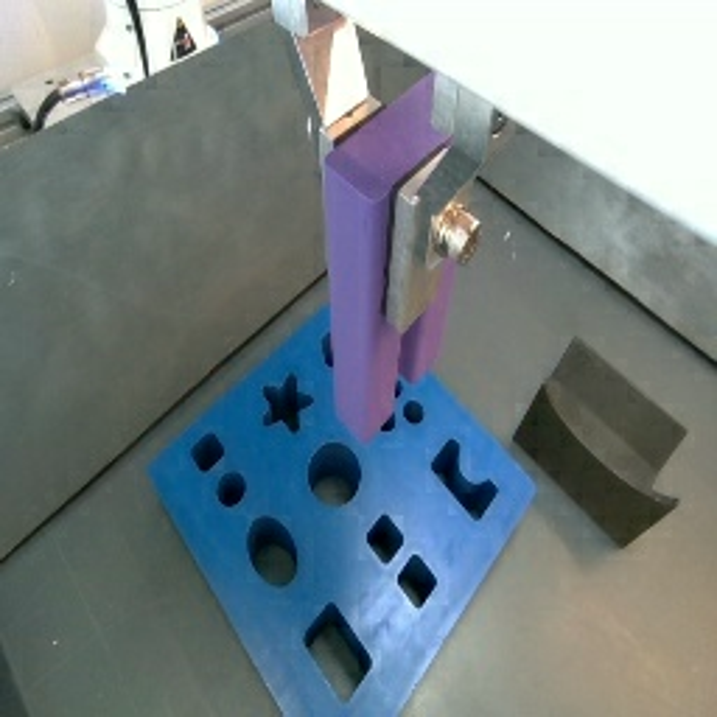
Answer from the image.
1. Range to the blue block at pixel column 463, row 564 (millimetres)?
329 mm
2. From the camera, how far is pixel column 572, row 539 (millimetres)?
393 mm
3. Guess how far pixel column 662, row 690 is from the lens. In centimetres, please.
34 cm
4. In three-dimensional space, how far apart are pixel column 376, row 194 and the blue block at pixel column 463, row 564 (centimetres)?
27 cm
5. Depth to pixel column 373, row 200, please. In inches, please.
4 in
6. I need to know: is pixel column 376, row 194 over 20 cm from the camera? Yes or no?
no
